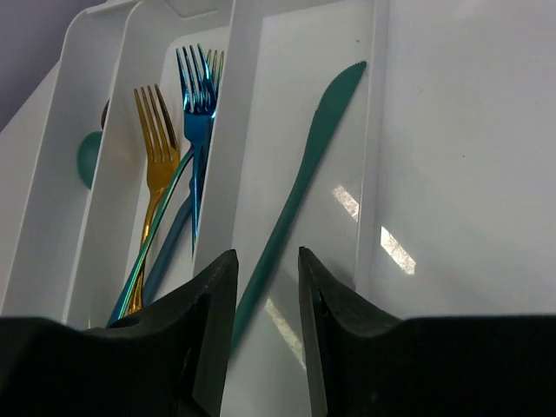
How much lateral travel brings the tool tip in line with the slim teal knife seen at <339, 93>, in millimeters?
Right 38 millimeters.

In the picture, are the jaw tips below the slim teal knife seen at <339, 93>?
Yes.

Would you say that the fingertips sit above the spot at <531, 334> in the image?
Yes.

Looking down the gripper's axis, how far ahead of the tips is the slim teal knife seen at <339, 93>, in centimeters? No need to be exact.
Roughly 9 centimeters.

